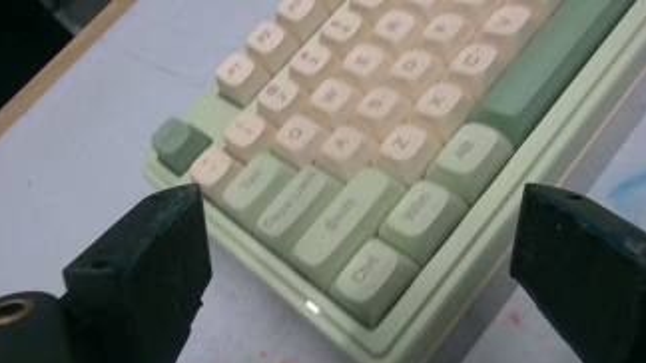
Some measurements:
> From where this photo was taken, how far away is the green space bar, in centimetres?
13.1
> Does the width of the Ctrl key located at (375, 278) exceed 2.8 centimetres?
No
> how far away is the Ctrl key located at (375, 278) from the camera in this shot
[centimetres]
12.0
